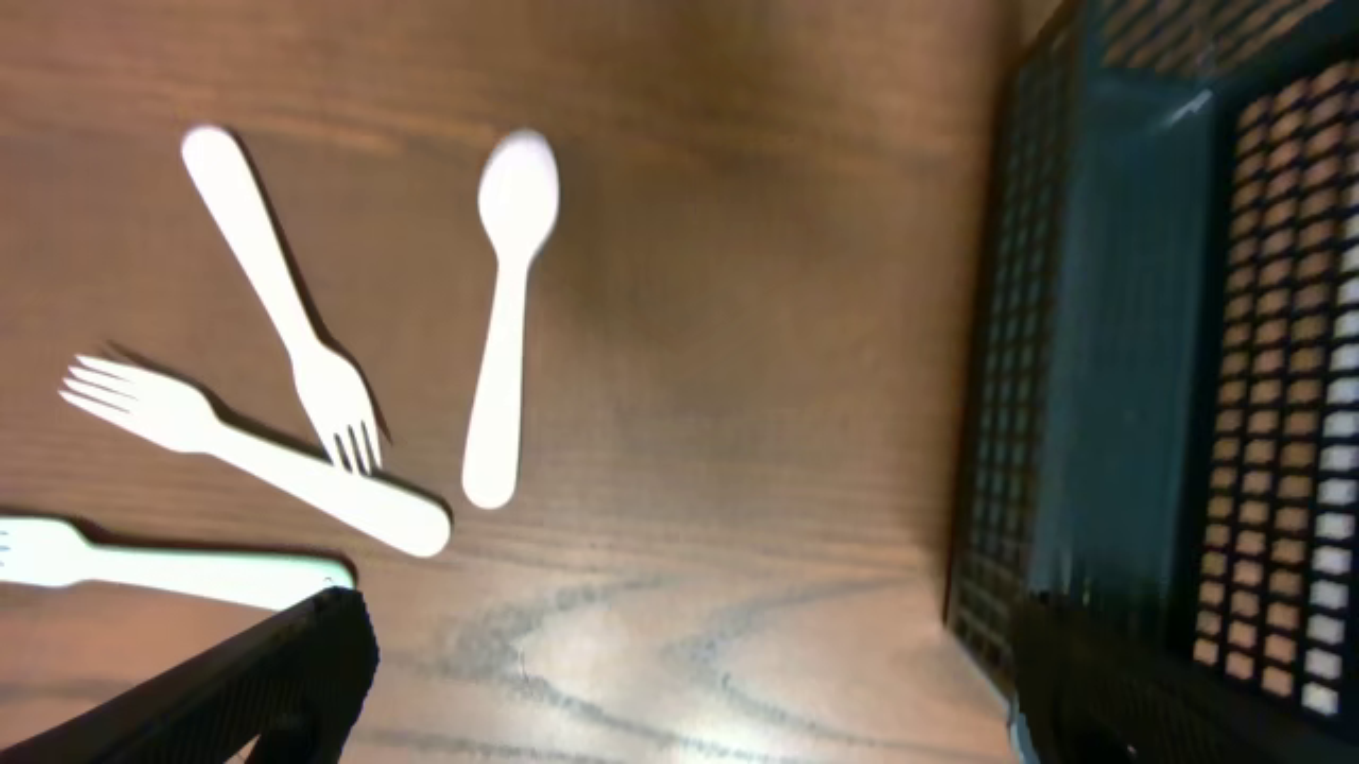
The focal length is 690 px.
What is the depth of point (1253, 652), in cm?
26.4
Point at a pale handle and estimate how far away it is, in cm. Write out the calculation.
Position in the image: (257, 580)
Edges: (91, 572), (351, 586)
Size in pixels = √((351 − 91)² + (586 − 572)²) = 260 px
Actual size ≈ 10.5 cm
Depth = focal length × actual size / size in pixels = 690 × 10.5 / 260 = 27.9 cm
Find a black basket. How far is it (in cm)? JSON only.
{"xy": [1158, 491], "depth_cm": 30.7}
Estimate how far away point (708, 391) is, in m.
0.302
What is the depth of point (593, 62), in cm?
30.3
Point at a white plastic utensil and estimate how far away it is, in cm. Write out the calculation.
Position in the image: (517, 198)
Edges: (501, 507), (522, 129)
Size in pixels = √((522 − 501)² + (507 − 129)²) = 379 px
Actual size ≈ 16.3 cm
Depth = focal length × actual size / size in pixels = 690 × 16.3 / 379 = 29.7 cm
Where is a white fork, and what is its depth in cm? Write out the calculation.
Position in the image: (332, 391)
Edges: (199, 126), (370, 468)
Size in pixels = √((370 − 199)² + (468 − 126)²) = 382 px
Actual size ≈ 16.1 cm
Depth = focal length × actual size / size in pixels = 690 × 16.1 / 382 = 29.1 cm
